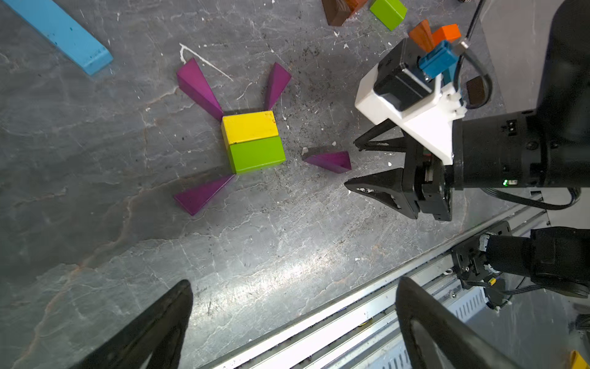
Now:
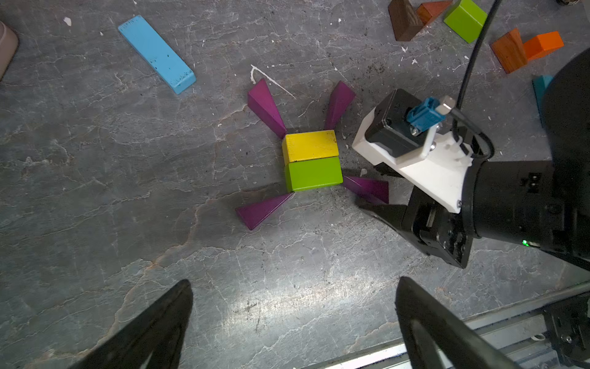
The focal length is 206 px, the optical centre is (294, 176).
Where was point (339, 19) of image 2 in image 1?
[273, 1]
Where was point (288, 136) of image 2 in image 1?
[225, 119]
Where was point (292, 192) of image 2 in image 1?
[235, 174]
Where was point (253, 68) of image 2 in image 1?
[183, 48]
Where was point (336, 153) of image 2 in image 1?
[276, 133]
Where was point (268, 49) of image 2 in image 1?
[198, 27]
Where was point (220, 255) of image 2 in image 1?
[162, 247]
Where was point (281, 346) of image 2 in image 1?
[236, 322]
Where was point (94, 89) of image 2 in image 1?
out of view
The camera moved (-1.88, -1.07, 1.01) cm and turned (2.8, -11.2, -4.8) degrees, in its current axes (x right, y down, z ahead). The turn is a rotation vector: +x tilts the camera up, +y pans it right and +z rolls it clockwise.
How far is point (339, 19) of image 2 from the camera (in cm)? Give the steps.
Same point in image 1: (273, 1)
Lens distortion: small, but non-square pixels can throw off triangulation
Estimated depth ~ 30.5 cm
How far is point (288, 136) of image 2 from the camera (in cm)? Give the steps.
Same point in image 1: (225, 119)
Lens distortion: small
Without the rotation = (225, 119) rotated by (-2.8, 11.2, 4.8) degrees = (272, 128)
Parallax in x = 272 - 288 = -16 px
Pixels from centre = 272 - 294 = -22 px
Depth = (focal length * move right - pixels from centre * move ahead) / parallax = (206 * (-1.88) - (-22) * 1.01) / (-16) = (-387.28 - (-22.22)) / (-16) = -365.06 / (-16) = 22.8 cm
